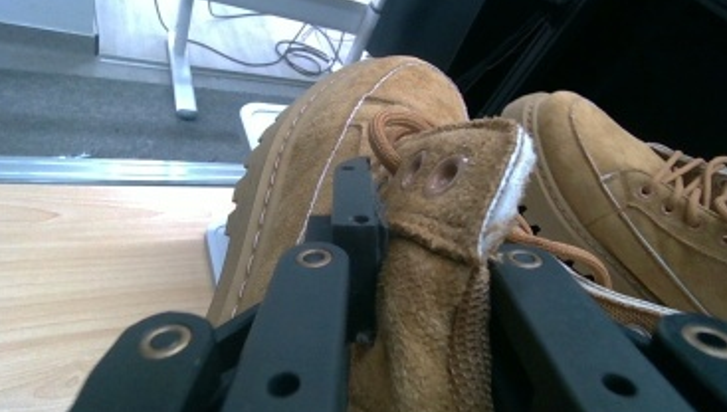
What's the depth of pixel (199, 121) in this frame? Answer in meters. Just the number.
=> 1.481
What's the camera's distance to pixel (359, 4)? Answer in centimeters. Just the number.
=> 179.6
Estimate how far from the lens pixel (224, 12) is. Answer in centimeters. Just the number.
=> 201.4
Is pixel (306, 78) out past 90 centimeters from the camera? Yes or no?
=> Yes
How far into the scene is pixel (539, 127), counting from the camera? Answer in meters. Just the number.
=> 0.301
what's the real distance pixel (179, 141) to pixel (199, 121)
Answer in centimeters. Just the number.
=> 13.1
